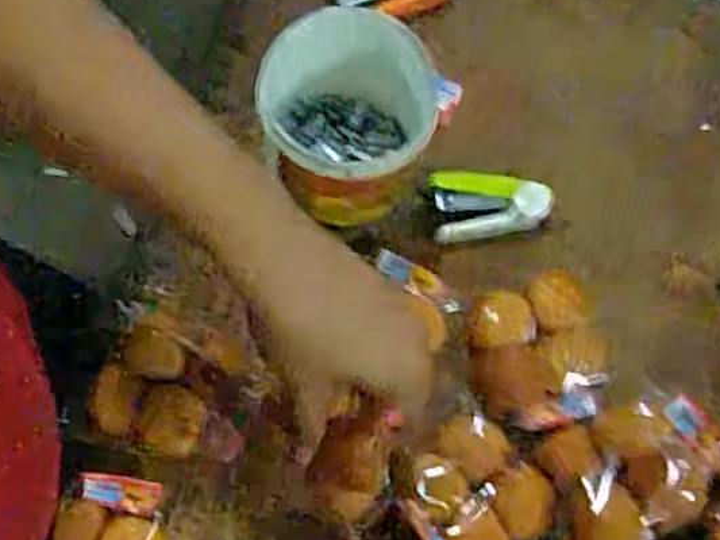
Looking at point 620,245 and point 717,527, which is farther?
point 620,245

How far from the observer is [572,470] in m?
0.580

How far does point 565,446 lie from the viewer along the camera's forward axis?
0.585m

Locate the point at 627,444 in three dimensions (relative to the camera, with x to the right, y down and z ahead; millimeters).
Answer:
(176, 117, 576)

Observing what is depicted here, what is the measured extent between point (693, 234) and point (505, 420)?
24.2 cm

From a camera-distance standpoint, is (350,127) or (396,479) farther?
(350,127)

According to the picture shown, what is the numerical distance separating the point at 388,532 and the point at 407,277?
0.174 m

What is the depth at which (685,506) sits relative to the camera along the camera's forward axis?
0.558 meters

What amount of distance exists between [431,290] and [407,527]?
164mm

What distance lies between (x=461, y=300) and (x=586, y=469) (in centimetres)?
14.1

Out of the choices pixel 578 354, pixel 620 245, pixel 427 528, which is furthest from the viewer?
pixel 620 245

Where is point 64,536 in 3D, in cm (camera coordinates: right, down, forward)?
(-19.0, 17.1, 53.0)

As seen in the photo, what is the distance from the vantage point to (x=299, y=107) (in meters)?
0.635

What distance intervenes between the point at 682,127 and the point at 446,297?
260mm

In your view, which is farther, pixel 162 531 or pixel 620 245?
pixel 620 245

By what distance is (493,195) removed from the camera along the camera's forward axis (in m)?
0.634

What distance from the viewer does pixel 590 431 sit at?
1.918ft

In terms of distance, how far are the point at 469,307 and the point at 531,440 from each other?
100 millimetres

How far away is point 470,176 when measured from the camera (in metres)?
0.641

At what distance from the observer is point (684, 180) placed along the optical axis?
0.720 meters

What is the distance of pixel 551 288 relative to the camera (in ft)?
1.966

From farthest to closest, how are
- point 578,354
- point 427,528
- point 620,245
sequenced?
1. point 620,245
2. point 578,354
3. point 427,528

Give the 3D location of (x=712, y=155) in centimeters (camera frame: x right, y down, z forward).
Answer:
(27.5, -8.7, 71.2)
